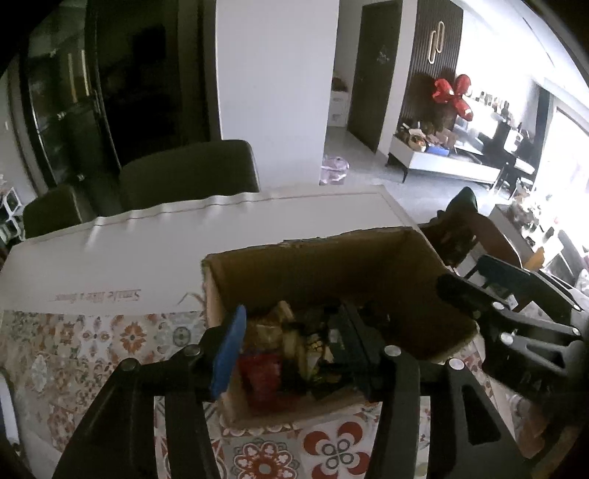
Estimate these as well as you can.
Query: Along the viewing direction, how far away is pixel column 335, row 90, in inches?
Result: I'd estimate 103.9 inches.
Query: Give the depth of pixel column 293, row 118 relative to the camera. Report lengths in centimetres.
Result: Around 108.1 centimetres.
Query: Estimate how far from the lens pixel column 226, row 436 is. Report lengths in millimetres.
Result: It's roughly 200 millimetres from the lens.
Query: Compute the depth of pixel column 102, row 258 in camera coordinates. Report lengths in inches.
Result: Somewhere near 14.3 inches.
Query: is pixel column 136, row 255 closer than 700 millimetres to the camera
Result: yep
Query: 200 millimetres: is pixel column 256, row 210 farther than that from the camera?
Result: yep
